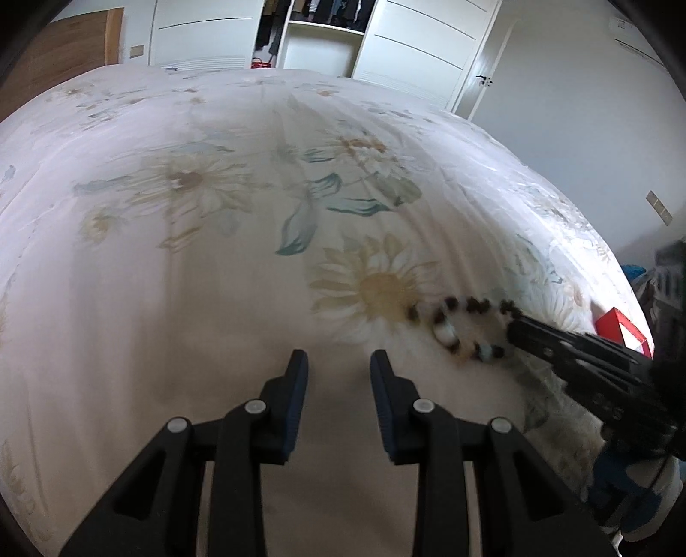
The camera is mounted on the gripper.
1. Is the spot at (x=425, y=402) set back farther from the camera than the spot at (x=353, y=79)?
nope
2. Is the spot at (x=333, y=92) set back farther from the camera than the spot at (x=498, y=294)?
yep
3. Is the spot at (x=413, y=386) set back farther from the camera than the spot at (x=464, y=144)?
nope
